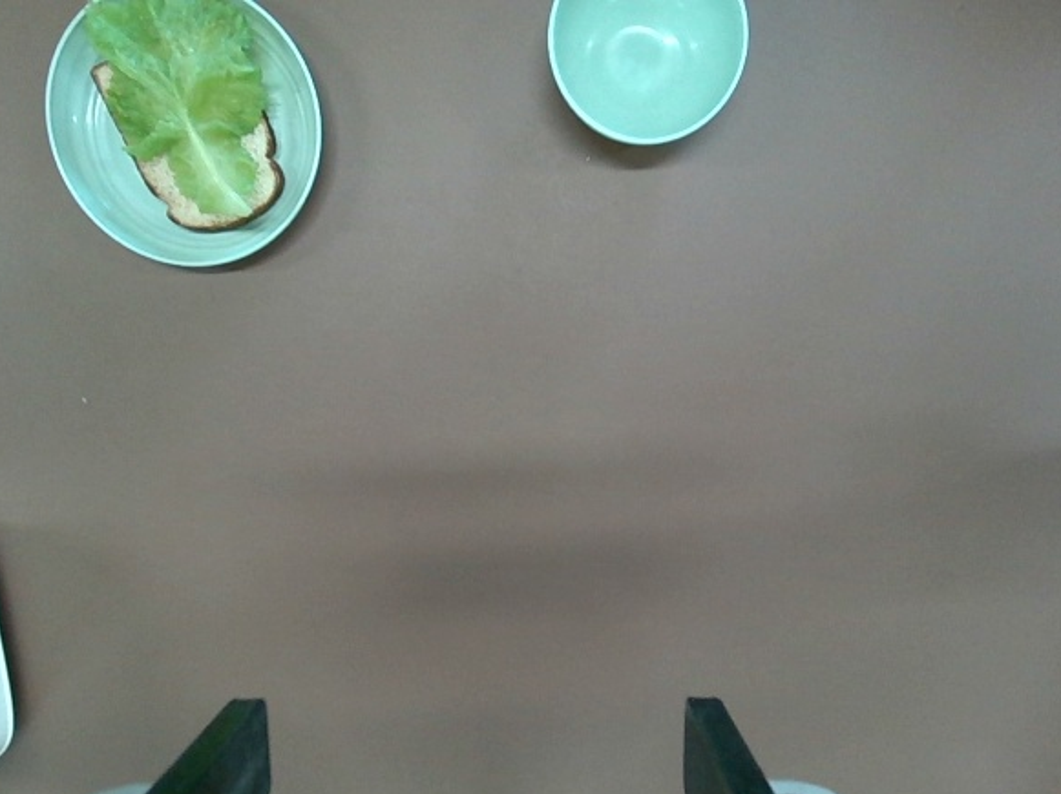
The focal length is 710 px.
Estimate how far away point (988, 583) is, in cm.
60.2
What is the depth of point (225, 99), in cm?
50.5
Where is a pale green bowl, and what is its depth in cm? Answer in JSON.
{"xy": [645, 68], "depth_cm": 51.4}
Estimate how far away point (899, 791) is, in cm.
64.1
